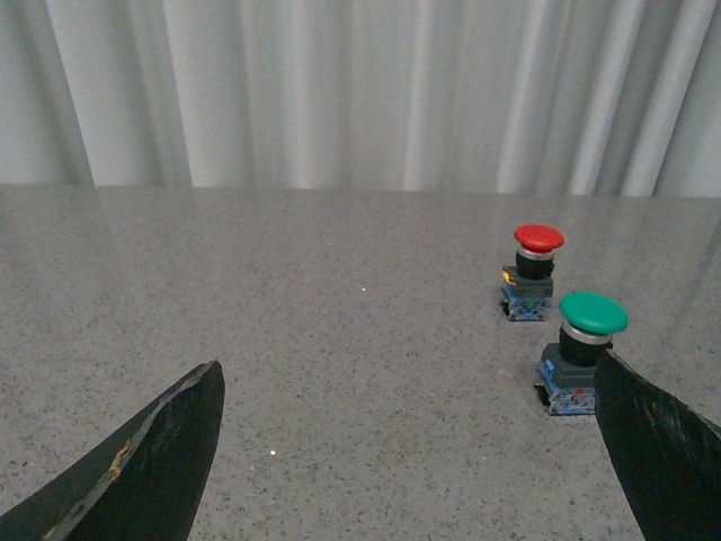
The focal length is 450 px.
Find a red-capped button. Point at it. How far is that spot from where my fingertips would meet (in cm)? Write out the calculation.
Where the fingertips would meet: pixel (399, 372), depth ≈ 10.2 cm
Red-capped button: pixel (539, 239), depth ≈ 35.4 cm
Ahead = object depth - fingertip depth = 35.4 - 10.2 = 25.2 cm
Right of the fingertips ≈ 13.2 cm
Down from the fingertips ≈ -5.1 cm
Straight-line distance = √(ahead² + right² + down²) = √(25.2² + 13.2² + (-5.1)²) = 28.9 cm
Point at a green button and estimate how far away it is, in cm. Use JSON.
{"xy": [592, 312], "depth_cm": 26.9}
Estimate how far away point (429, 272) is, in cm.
45.9
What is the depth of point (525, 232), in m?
0.364
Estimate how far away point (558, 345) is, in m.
0.296
